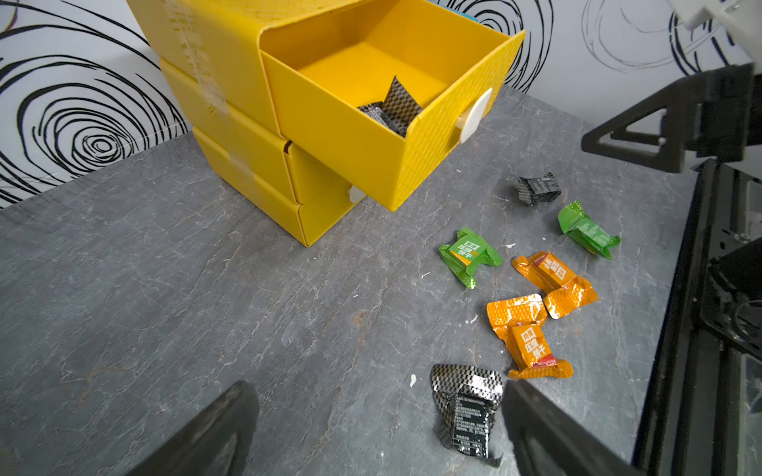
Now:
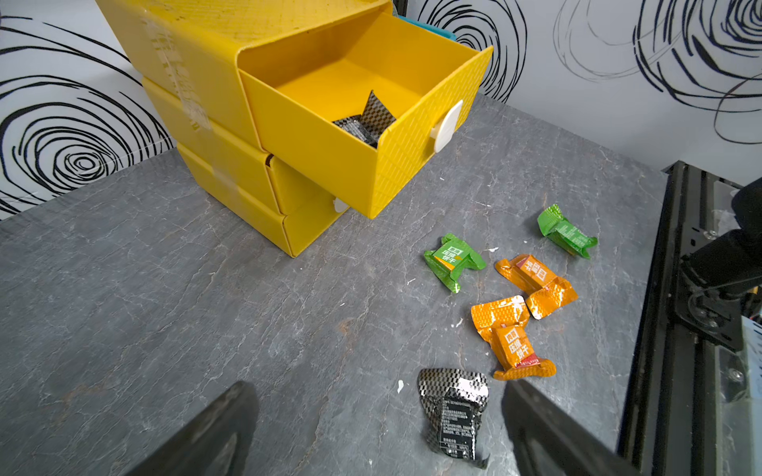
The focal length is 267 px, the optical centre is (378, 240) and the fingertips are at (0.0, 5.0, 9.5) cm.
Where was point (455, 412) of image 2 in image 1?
[469, 410]
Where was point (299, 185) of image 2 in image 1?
[316, 173]
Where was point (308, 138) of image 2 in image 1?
[332, 124]
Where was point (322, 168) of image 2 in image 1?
[344, 156]
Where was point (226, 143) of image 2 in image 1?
[245, 128]
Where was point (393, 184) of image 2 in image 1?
[417, 175]
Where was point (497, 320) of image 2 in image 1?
[514, 318]
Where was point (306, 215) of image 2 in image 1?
[322, 205]
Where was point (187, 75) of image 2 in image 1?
[206, 57]
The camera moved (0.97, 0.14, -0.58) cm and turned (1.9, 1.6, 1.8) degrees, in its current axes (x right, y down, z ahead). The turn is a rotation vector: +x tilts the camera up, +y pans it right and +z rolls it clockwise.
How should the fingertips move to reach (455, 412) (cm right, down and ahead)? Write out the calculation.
Match in image 1: (469, 410)
Lens distortion: small
Without the rotation = (469, 410) rotated by (-1.9, -1.6, -1.8) degrees = (468, 418)
Parallax in x = 468 - 455 = 13 px
Pixels from centre = 468 - 378 = 90 px
Depth = (focal length · move right - pixels from centre · move ahead) / parallax = (267 · 0.97 - 90 · (-0.58)) / 13 = (258.99 - (-52.2)) / 13 = 311.19 / 13 = 23.9 cm
Right of the camera ≈ 7.0 cm
Down from the camera ≈ 14.5 cm
Offset = (right, down, depth) - fingertips = (7.0, 14.5, 23.9) - (0.0, 5.0, 9.5) = (7.0, 9.5, 14.4) cm
Is that point where the fingertips would close? no
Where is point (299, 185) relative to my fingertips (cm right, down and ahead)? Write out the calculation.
Match in image 1: (316, 173)
Lens distortion: small
Without the rotation = (316, 173) rotated by (-1.9, -1.6, -1.8) degrees = (307, 184)
Parallax in x = 307 - 299 = 8 px, too small to triangulate
Depth ≈ 27.2 cm
Right of the camera ≈ -8.1 cm
Down from the camera ≈ -5.2 cm
Offset = (right, down, depth) - fingertips = (-8.1, -5.2, 27.2) - (0.0, 5.0, 9.5) = (-8.1, -10.2, 17.7) cm
Is that point where the fingertips would close? no
